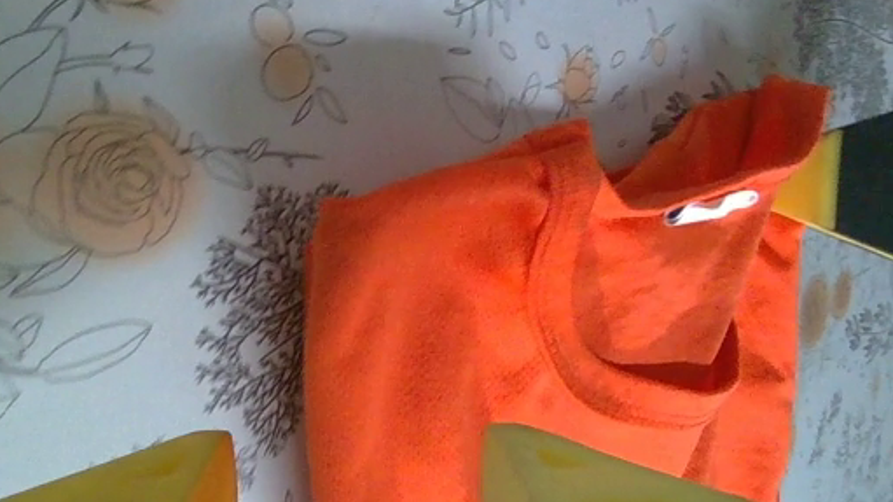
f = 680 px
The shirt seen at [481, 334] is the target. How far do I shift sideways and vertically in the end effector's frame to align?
Go 0.029 m right and 0.023 m down.
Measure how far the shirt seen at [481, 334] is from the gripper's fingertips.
About 0.072 m straight-line.
